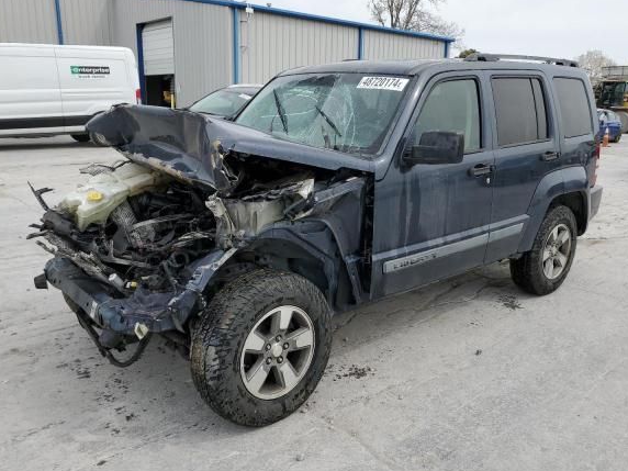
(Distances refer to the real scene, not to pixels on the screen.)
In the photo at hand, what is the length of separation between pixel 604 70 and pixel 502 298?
38537 millimetres

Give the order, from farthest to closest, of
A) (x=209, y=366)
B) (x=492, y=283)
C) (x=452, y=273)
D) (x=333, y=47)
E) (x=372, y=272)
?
(x=333, y=47) > (x=492, y=283) > (x=452, y=273) > (x=372, y=272) > (x=209, y=366)

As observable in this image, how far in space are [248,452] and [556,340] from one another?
8.25 feet

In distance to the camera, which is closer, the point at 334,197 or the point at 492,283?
the point at 334,197

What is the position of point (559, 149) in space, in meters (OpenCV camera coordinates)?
(2.03, -0.71, 4.75)

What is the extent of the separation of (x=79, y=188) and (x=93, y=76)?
12552mm

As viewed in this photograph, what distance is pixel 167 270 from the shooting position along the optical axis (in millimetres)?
2892

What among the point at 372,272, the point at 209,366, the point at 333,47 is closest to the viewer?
the point at 209,366

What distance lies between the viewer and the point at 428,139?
3.33m

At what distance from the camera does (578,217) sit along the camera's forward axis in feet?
17.5

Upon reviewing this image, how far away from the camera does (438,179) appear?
3.72 meters

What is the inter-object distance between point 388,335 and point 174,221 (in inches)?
70.6

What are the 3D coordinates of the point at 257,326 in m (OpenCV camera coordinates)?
(-0.29, 0.46, 2.95)

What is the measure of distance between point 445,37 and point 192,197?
2364cm

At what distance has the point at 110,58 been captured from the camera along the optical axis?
15.0 metres

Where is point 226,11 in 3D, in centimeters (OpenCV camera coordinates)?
(-260, -669, 1736)

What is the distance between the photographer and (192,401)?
131 inches

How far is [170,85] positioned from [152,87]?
4.39 feet

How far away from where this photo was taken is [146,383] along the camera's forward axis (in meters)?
3.52

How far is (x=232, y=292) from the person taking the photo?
2930 mm

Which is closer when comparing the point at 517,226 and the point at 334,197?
the point at 334,197

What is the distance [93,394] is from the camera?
11.1 feet

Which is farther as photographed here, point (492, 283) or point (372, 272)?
point (492, 283)
